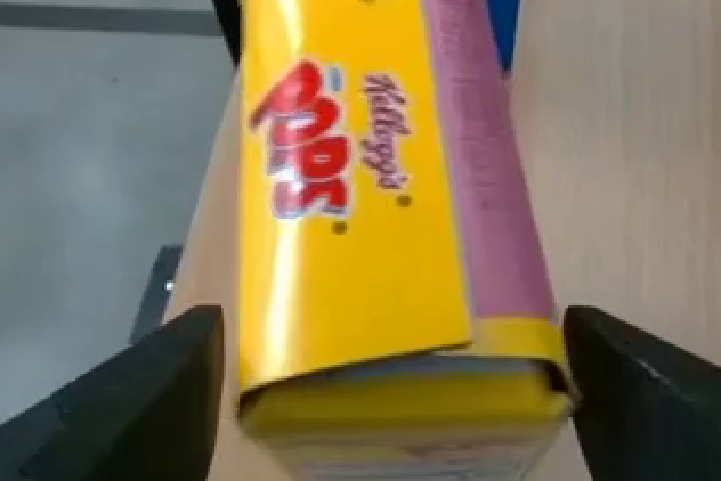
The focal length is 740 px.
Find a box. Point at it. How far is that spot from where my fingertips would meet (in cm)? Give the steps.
Where the fingertips would meet: at (404, 342), depth ≈ 11.0 cm
Box: at (404, 365), depth ≈ 8.4 cm
Forward = object depth - fingertip depth = 8.4 - 11.0 = -2.6 cm
Right of the fingertips ≈ -0.2 cm
Down from the fingertips ≈ -0.2 cm
Distance = sqrt(forward^2 + right^2 + down^2) = sqrt((-2.6)^2 + (-0.2)^2 + (-0.2)^2) = 2.6 cm
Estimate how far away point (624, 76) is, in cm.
24.5
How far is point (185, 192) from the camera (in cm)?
145.1
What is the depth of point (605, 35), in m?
0.25
